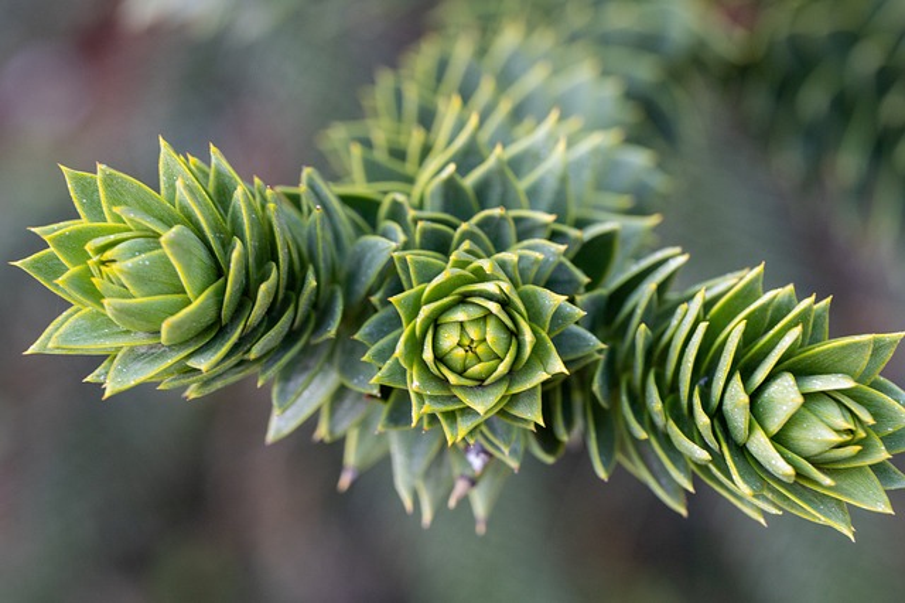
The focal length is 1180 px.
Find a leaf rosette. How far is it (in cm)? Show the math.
Position in the image: (178, 276)
Opposite edges: (20, 265), (320, 279)
Span in the image = √((320 − 20)² + (279 − 265)²) = 300 px
Real span ≈ 8.0 cm
Distance = focal length × real span ÷ span in the image = 1180 × 8.0 ÷ 300 = 31.5 cm
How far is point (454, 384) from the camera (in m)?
0.317
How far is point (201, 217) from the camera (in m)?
0.309
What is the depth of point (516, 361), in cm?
31.8
